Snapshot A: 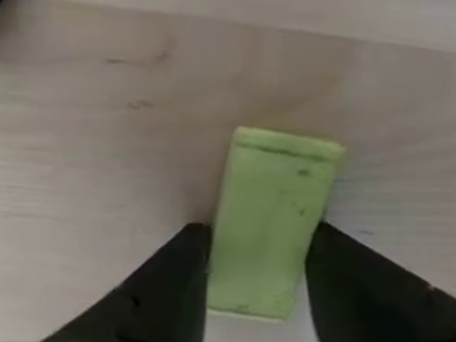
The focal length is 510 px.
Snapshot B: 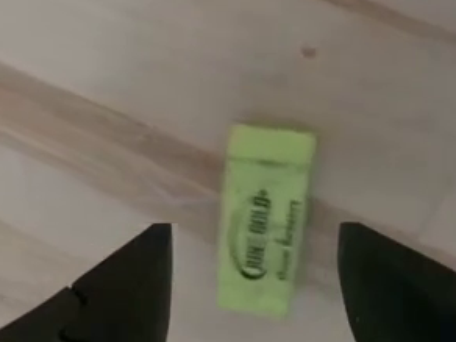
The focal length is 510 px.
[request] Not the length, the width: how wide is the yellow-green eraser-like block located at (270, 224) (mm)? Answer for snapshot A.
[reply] 18 millimetres.
